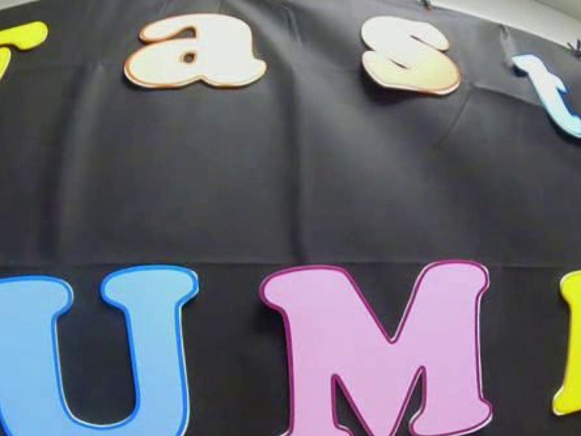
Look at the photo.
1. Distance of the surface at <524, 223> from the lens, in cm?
Somewhere near 65.0 centimeters.
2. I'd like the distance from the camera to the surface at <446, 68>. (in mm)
It's roughly 713 millimeters from the lens.
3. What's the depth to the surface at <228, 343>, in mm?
Maybe 497 millimeters.
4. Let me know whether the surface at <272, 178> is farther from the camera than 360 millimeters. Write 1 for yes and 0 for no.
1
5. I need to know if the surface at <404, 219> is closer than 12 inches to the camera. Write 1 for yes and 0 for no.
0
